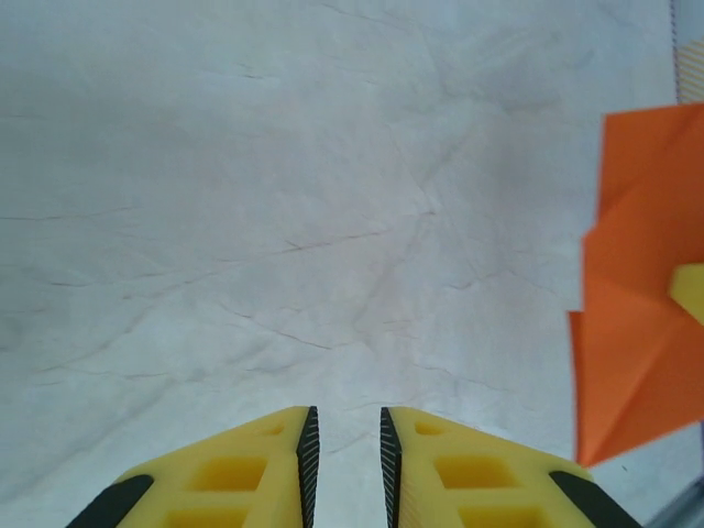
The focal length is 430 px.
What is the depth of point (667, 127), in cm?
19.0
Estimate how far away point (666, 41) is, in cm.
54.8
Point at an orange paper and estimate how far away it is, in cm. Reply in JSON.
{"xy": [636, 343], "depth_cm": 20.6}
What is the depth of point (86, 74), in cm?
15.5
